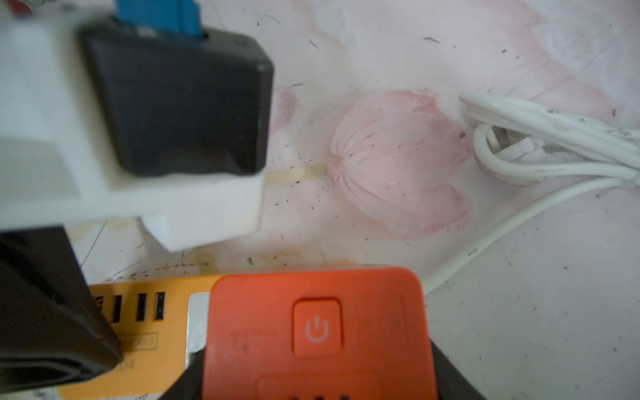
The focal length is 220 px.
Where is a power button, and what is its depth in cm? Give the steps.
Location: (316, 314)
Opposite edges: (293, 329), (341, 328)
Size in pixels = sqrt((341 - 293)^2 + (329 - 328)^2) = 48 px
Physical size: about 1.2 cm
Distance from the camera = focal length * physical size / size in pixels = 220 * 1.2 / 48 = 5.5 cm
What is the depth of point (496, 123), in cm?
15.4
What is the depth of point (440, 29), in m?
0.192
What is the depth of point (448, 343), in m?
0.141
